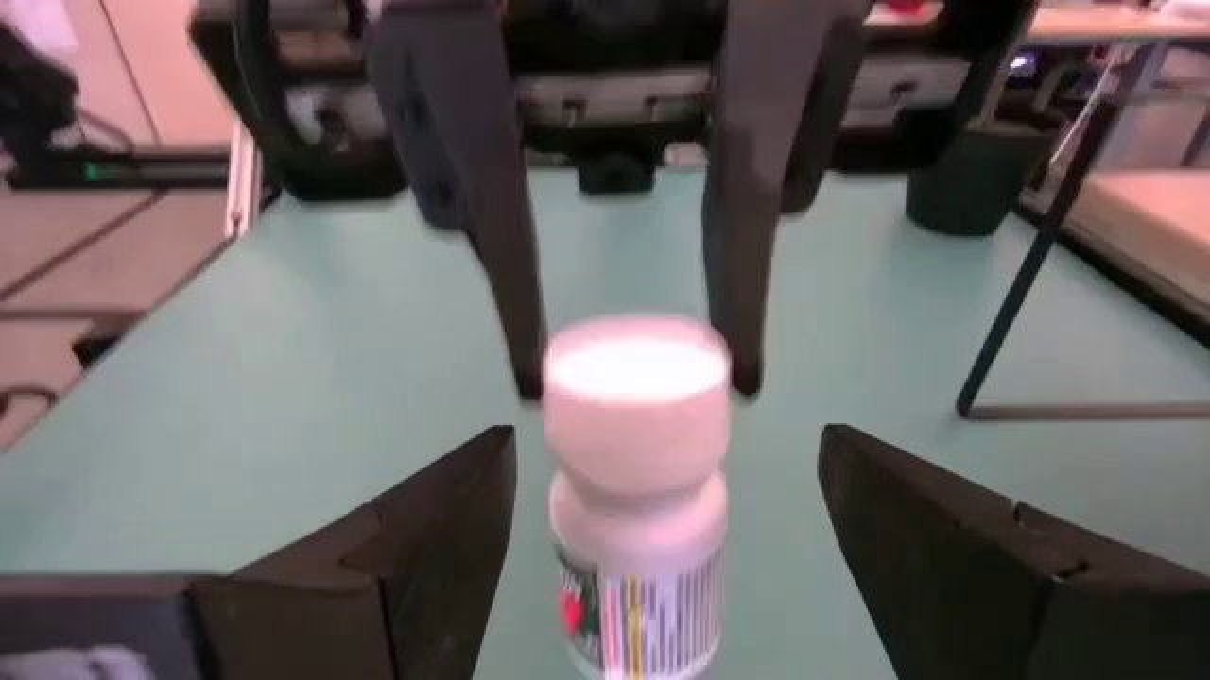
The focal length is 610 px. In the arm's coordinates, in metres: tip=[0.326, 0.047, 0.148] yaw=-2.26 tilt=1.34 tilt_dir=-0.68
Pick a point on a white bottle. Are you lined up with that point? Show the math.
White bottle: pixel (636, 369)
Going straight down, the gripper lands at: (666, 446)
Gap right in the picture ≈ -0.006 m
Gap up in the picture ≈ -0.002 m
Picture right, in the arm's axes = (cos(yaw), sin(yaw)) = (cos(-2.26), sin(-2.26)) = (-0.636, -0.772)
Picture up, in the arm's axes = (-sin(yaw), cos(yaw)) = (0.772, -0.636)
Move = gap right × picture right + gap up × picture up = -0.006 × (-0.636, -0.772) + (-0.002) × (0.772, -0.636) = (0.002, 0.006) m
Target = tip + move = (0.326, 0.047) + (0.002, 0.006) = (0.328, 0.053) m
Distance to move = √(0.002² + 0.006²) = 0.006 m
Lined up (within 0.02 m)? 0.006 < 0.02, so yes
